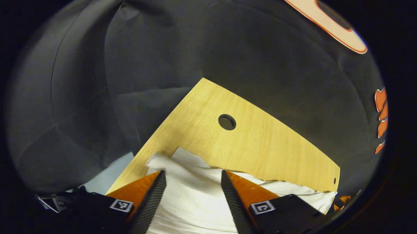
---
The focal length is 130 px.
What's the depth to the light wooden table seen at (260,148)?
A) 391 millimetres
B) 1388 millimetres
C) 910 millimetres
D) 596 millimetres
A
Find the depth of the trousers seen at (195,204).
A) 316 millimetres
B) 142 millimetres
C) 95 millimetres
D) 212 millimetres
D
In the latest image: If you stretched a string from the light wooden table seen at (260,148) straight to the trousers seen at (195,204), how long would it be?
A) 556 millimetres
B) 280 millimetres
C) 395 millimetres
B
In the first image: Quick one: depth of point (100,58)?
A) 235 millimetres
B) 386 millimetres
A
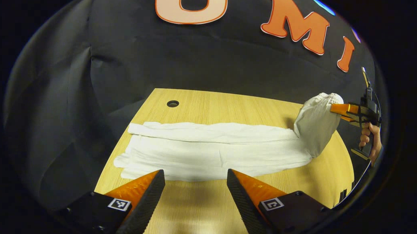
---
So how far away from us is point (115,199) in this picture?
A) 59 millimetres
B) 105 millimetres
A
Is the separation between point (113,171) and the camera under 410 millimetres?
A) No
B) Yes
B
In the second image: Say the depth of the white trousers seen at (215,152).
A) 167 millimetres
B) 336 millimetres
B
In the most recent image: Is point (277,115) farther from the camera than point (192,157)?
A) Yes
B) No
A
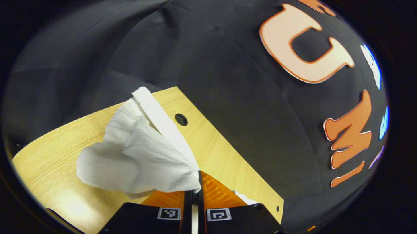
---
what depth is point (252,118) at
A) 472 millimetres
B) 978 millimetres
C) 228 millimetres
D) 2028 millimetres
A
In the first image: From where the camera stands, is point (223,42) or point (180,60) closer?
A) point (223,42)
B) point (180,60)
A
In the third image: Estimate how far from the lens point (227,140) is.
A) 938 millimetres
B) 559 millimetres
B
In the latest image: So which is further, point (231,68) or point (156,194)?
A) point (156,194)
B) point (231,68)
B
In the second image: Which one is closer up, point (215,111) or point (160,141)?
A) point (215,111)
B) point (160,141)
B
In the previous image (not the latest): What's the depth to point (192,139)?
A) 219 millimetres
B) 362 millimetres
B
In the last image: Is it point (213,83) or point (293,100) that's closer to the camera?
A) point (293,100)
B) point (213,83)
A
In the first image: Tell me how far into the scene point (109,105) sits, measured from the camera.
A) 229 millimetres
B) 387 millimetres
B
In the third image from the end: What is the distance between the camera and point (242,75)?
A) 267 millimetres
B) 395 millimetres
B
